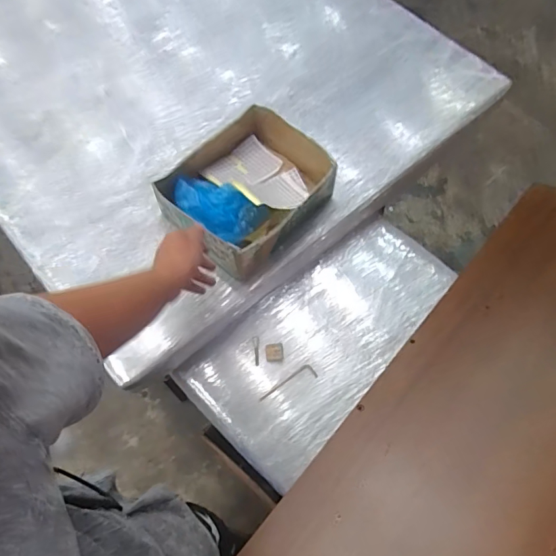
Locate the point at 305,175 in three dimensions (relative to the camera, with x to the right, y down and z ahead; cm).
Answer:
(5.3, -19.7, 91.3)

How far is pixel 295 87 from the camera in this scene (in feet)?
3.338

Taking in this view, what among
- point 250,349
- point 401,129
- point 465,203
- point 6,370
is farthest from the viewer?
point 465,203

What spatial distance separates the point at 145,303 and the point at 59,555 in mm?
378

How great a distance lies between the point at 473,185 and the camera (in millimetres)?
2460

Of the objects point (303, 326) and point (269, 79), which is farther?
point (269, 79)

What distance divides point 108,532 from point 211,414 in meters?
0.425

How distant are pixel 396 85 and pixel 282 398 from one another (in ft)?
2.372

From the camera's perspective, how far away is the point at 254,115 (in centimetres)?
88.8

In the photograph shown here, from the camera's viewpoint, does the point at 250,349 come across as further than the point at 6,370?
Yes

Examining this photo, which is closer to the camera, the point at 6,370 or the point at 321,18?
the point at 6,370

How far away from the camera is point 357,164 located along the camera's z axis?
0.933 m

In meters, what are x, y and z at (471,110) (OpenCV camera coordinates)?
(0.410, -0.351, 1.018)

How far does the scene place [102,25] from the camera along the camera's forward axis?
1107mm

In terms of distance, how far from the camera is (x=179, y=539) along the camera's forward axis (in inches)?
21.21

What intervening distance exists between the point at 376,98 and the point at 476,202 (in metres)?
1.689

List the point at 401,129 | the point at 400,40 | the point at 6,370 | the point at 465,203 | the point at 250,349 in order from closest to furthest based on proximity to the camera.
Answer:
1. the point at 6,370
2. the point at 250,349
3. the point at 401,129
4. the point at 400,40
5. the point at 465,203

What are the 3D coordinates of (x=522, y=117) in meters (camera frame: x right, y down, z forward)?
(1.159, -0.747, 2.284)

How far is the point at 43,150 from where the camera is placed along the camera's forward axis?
38.45 inches

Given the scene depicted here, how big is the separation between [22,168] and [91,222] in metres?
0.247

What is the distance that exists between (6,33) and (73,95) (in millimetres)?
293

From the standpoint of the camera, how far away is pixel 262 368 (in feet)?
2.662

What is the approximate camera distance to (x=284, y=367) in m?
0.805
